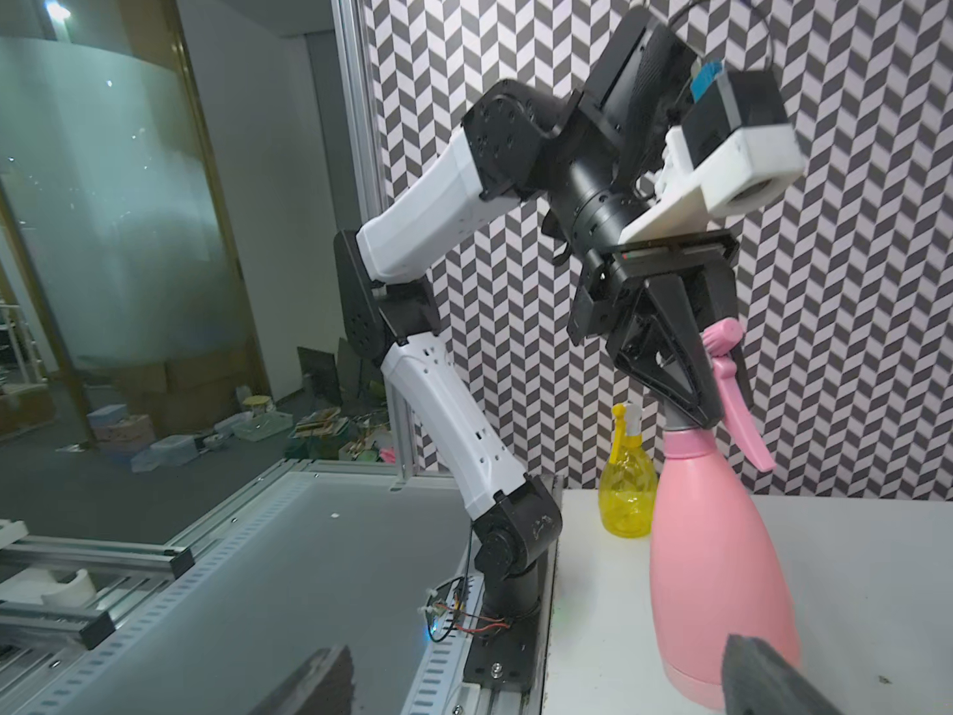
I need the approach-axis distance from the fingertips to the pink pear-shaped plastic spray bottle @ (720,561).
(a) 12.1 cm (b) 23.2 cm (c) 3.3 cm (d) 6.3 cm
a
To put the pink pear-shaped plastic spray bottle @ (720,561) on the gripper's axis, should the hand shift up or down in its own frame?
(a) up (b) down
b
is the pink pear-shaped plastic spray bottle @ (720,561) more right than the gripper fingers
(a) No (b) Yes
b
